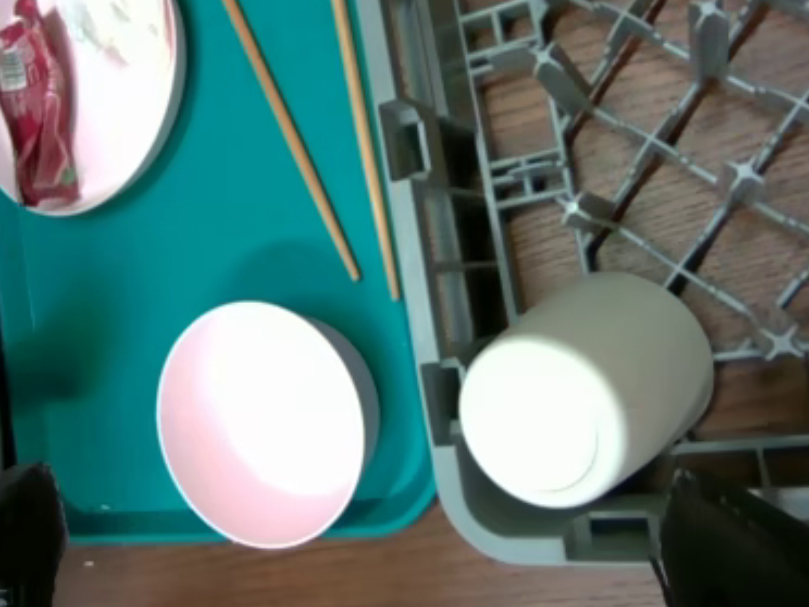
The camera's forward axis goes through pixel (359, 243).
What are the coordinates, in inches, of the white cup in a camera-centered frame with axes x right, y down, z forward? (2.7, 1.7, 8.2)
